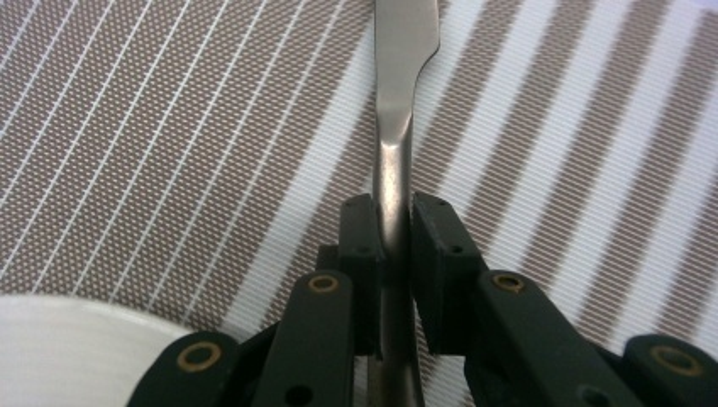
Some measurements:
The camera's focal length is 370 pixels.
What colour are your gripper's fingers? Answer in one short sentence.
My gripper's fingers are black.
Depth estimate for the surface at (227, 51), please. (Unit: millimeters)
128 millimetres
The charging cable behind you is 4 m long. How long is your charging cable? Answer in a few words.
4 m
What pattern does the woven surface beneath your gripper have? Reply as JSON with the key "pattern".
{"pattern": "stripes"}
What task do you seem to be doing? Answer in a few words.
Gripping a table knife
